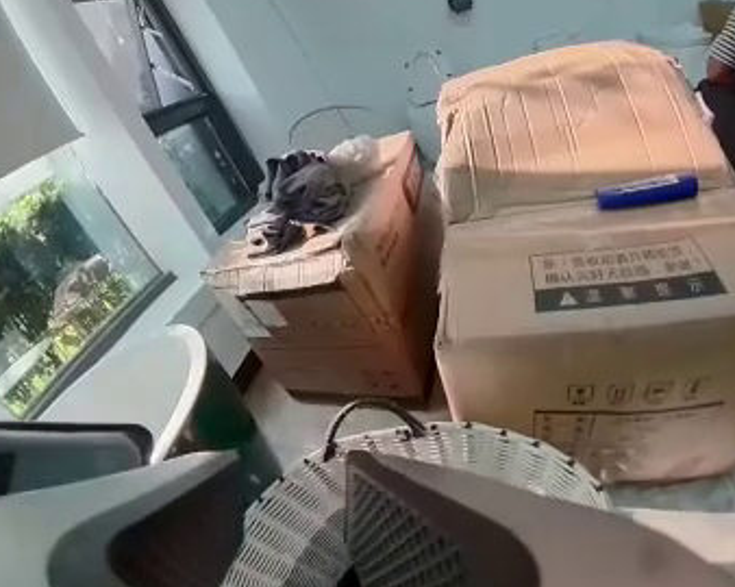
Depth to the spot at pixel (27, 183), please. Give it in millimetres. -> Estimated at 773mm.
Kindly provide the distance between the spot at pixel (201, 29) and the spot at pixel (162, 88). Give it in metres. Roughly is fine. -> approx 0.42m
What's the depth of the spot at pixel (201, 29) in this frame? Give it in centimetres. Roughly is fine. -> Approximately 126cm.
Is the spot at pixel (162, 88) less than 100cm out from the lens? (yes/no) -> No.
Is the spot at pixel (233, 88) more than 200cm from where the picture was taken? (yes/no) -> No.
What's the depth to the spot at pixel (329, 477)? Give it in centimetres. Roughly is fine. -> Somewhere near 41cm.
